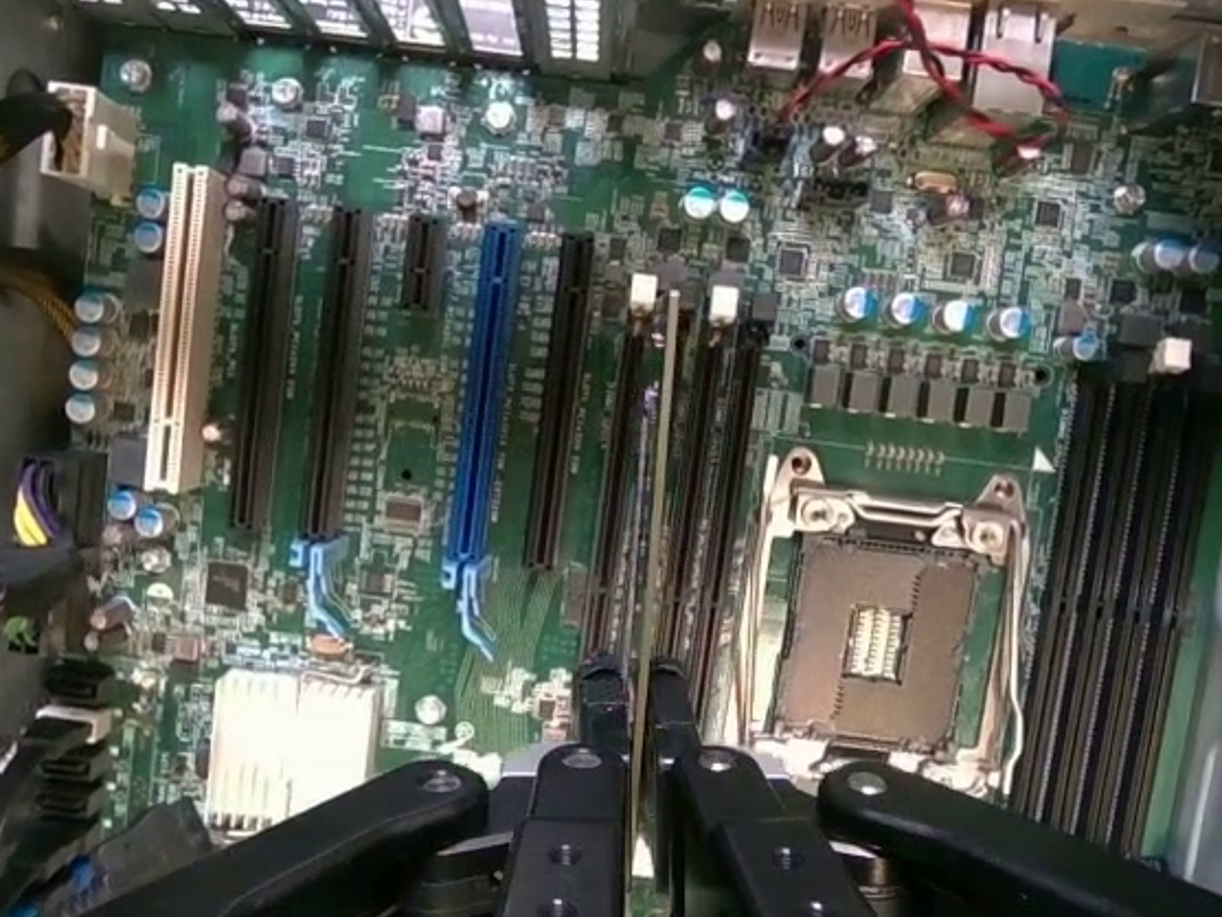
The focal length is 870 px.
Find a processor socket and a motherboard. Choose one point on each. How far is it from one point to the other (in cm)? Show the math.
Processor socket: pixel (880, 624), depth ≈ 23.9 cm
Motherboard: pixel (387, 481), depth ≈ 24.1 cm
Difference in the image plane ≈ 14.3 cm
Depth difference = 24.1 − 23.9 = 0.2 cm
Total distance = √(difference in the image plane² + depth difference²) = √(14.3² + 0.2²) = 14.3 cm
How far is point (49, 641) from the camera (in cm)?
22.5
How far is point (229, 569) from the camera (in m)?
0.243
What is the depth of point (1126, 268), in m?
0.233
